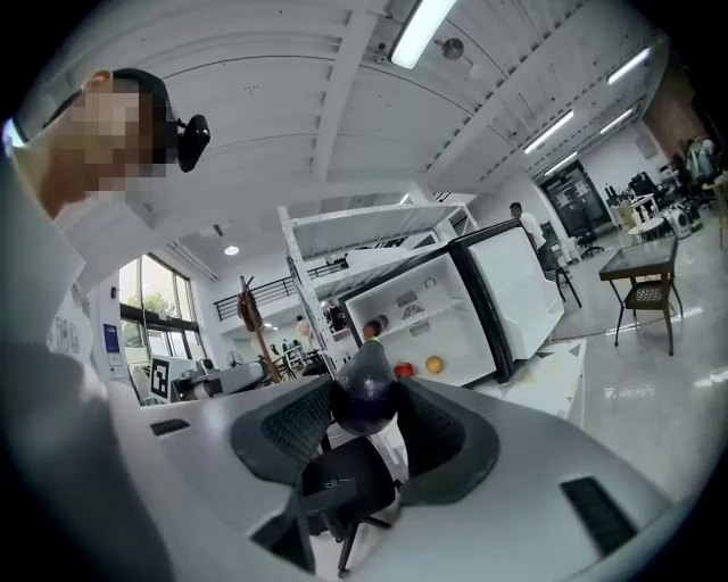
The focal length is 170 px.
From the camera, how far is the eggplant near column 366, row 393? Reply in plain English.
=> The eggplant near column 366, row 393 appears at a camera distance of 3.7 inches.
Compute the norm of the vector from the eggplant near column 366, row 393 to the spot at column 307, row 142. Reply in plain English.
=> The direct distance between the eggplant near column 366, row 393 and the spot at column 307, row 142 works out to 81.2 inches.
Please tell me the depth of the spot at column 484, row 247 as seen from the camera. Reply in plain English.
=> Seen from the camera, the spot at column 484, row 247 lies at a depth of 17.8 inches.
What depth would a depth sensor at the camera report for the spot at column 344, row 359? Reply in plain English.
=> The camera is separated from the spot at column 344, row 359 by 34.2 inches.
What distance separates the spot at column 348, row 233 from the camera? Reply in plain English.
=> Relative to the camera, the spot at column 348, row 233 sits at a depth of 57.0 inches.
